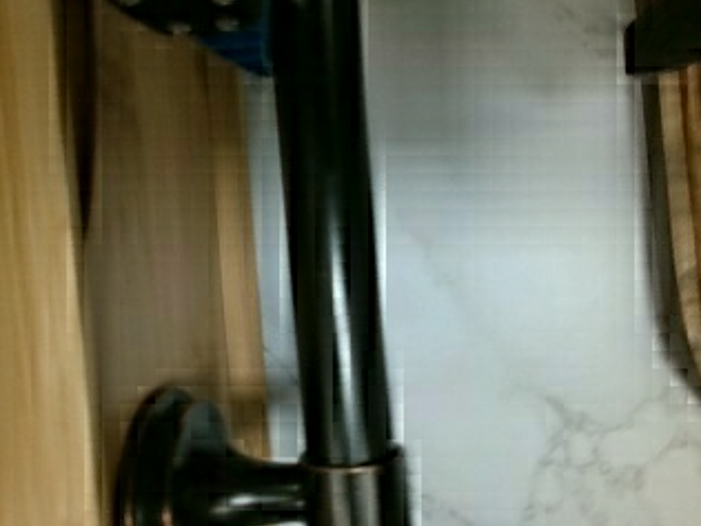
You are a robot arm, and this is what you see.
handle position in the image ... (x=331, y=271)
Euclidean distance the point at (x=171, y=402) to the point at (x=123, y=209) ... 48 millimetres
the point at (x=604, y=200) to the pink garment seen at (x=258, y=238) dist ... not in the image
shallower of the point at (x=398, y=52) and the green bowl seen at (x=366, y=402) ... no green bowl visible
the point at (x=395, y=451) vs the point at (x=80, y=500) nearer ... the point at (x=80, y=500)
